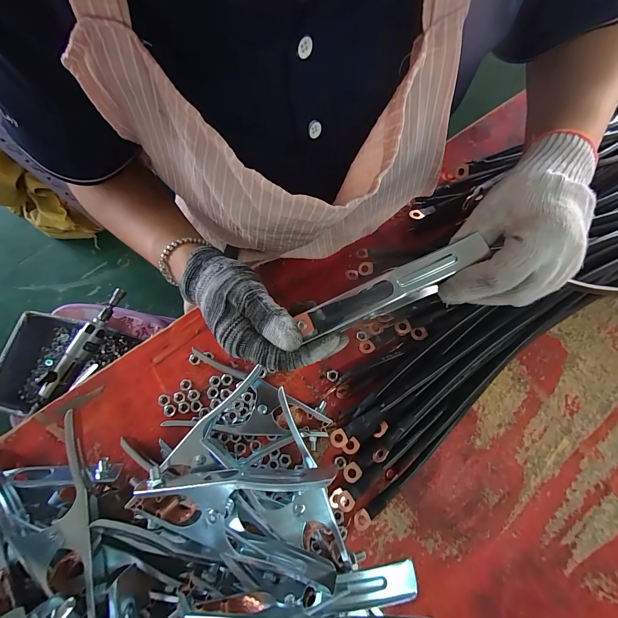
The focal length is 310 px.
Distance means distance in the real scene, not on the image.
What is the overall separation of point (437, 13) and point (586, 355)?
14.52 inches

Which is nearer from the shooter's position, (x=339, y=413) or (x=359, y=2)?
(x=359, y=2)

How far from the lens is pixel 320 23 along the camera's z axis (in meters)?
0.172

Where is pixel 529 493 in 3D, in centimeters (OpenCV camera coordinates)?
(22.1, 18.4, 31.0)

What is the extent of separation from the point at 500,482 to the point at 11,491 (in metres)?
0.457

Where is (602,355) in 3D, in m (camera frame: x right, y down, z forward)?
(0.329, 0.053, 0.348)

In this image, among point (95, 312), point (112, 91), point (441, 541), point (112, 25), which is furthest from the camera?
point (95, 312)

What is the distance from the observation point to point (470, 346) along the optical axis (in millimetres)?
312

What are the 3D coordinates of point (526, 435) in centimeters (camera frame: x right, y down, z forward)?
(22.9, 13.3, 32.5)

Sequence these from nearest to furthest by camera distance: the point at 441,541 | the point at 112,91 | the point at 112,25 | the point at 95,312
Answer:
the point at 112,25 → the point at 112,91 → the point at 441,541 → the point at 95,312

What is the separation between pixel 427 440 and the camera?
305 mm

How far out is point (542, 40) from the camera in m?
0.248

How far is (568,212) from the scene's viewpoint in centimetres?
19.9

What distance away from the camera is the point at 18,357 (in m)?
0.595

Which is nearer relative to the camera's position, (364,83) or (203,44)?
(203,44)

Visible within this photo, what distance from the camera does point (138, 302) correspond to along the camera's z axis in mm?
1102

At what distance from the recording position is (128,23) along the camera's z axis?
15.5 centimetres

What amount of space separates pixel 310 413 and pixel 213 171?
23.2 cm

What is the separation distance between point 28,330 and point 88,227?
0.729 meters

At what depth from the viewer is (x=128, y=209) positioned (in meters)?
0.289

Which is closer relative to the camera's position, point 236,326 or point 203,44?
point 203,44

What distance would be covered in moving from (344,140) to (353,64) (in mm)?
44

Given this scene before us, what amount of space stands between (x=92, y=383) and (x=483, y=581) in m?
0.439
